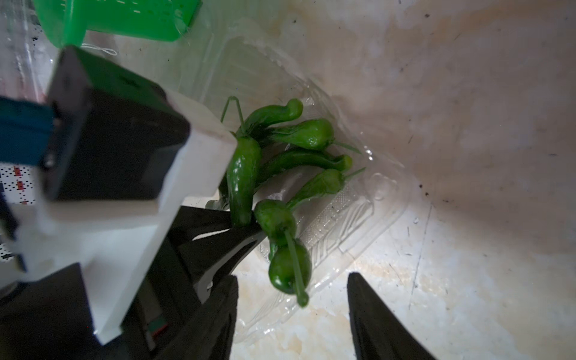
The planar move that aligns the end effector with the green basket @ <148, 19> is 5.1 inches to the left and 5.0 inches up.
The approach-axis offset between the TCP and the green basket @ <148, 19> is 6.3 inches.
